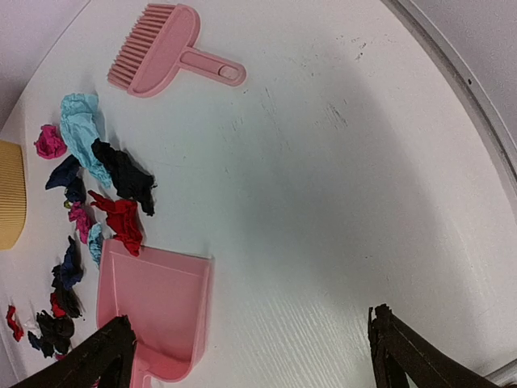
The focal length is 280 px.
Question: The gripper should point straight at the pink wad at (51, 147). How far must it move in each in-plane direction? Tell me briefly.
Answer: About 29.7 centimeters to the left and 0.2 centimeters up.

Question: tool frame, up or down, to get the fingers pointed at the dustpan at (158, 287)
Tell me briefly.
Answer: Move down.

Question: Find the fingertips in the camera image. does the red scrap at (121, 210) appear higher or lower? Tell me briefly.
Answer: The red scrap at (121, 210) is higher in the camera image.

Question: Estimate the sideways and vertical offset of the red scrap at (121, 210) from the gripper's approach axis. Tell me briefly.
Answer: It's 13.5 centimeters to the left and 4.7 centimeters down.

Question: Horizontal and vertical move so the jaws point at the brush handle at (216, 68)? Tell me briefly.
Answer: You'd go 3.1 centimeters to the left and 8.7 centimeters up.

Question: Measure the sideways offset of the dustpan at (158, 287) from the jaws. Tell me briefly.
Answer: Should be 9.2 centimeters to the left.

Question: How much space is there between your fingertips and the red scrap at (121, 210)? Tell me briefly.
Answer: About 22.7 centimeters straight-line.

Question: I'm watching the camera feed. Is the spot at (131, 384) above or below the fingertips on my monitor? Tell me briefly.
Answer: In the photo, the spot at (131, 384) is below the fingertips.

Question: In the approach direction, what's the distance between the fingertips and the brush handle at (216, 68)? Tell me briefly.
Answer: Something like 20.8 centimeters.

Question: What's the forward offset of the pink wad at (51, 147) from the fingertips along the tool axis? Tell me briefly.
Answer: 27.5 centimeters along the approach axis.

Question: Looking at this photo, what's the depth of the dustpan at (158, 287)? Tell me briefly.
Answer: That's 25.6 centimeters.

